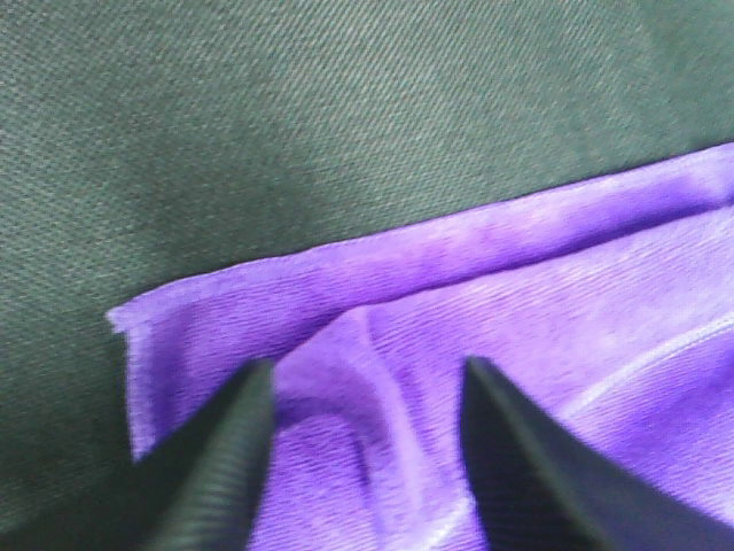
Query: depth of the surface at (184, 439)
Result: 8.5 centimetres.
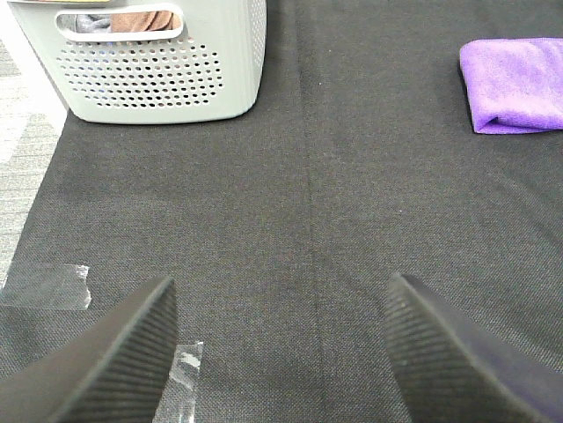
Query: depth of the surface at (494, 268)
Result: 34.2 centimetres.
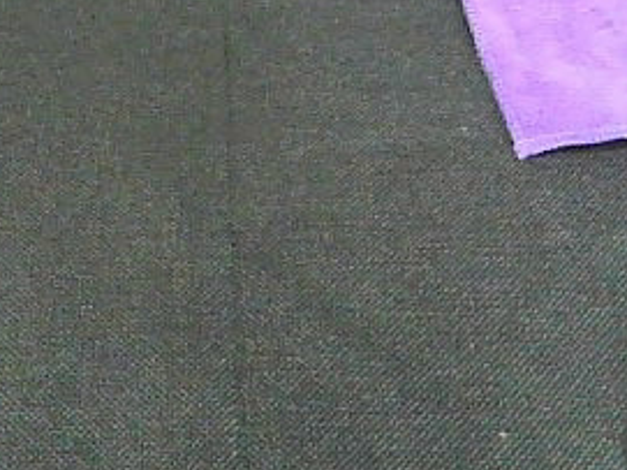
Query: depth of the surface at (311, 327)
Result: 34.6 centimetres.
